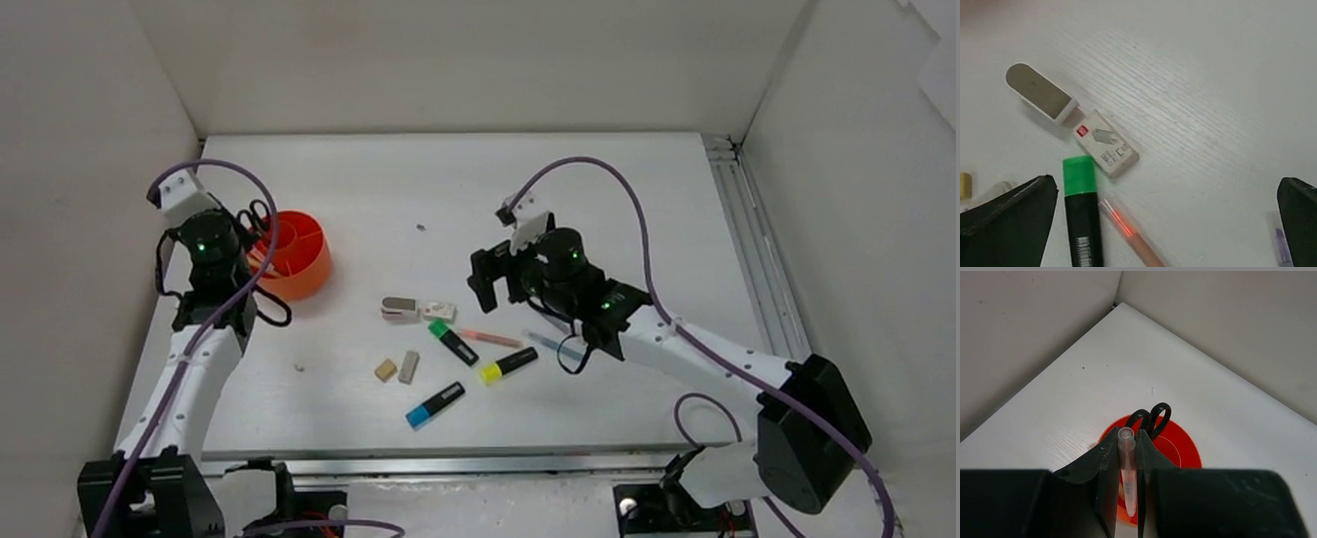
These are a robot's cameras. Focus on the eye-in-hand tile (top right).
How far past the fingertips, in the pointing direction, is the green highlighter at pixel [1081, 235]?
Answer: It's 5.2 centimeters.
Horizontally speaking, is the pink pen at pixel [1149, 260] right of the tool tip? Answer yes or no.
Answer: no
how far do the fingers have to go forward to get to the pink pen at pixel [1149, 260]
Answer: Something like 3.6 centimeters.
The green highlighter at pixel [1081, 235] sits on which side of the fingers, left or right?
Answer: From what I can see, left.
